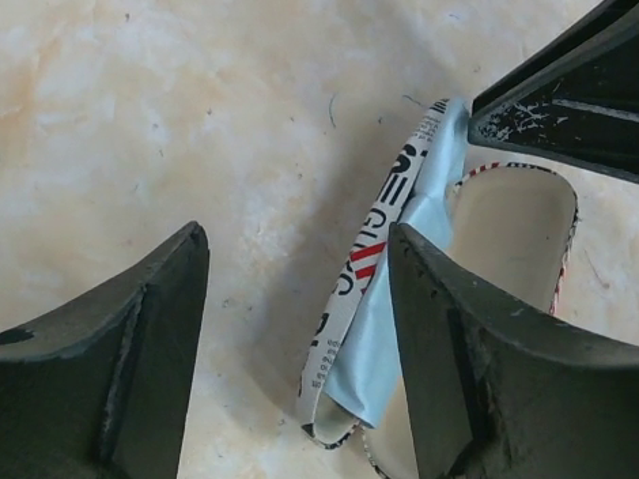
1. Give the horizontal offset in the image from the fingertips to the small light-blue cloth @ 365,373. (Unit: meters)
0.024 meters to the right
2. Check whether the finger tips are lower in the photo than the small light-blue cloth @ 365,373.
no
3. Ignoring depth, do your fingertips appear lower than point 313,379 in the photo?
no
